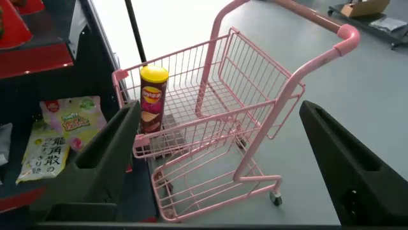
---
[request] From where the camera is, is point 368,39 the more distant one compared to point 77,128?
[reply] Yep.
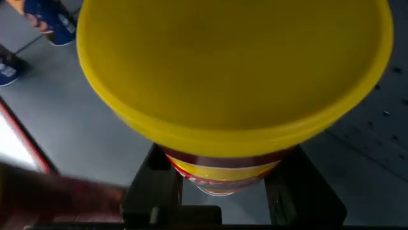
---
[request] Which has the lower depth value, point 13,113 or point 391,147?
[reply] Depth-wise, of point 13,113 and point 391,147, the nearer is point 391,147.
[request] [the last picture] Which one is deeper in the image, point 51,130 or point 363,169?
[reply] Depth comparison of point 363,169 and point 51,130: the farther is point 51,130.
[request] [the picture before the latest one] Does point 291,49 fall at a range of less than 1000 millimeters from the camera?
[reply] Nope.
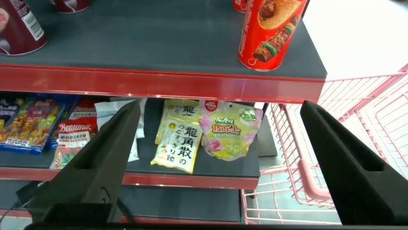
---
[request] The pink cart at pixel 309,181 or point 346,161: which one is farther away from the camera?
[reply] Comparing how far the pink cart at pixel 309,181 and point 346,161 are from the camera, the farther is the pink cart at pixel 309,181.
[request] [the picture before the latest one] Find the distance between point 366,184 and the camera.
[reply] Point 366,184 appears at a camera distance of 257 millimeters.
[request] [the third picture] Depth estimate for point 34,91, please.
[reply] The camera depth at point 34,91 is 314 millimeters.
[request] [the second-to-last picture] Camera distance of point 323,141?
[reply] The distance between the lens and point 323,141 is 283 millimeters.
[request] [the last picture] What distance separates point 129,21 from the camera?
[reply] The estimated depth of point 129,21 from the camera is 375 millimeters.
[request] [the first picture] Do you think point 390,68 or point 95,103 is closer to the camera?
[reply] Between point 390,68 and point 95,103, the one that comes first in depth is point 95,103.
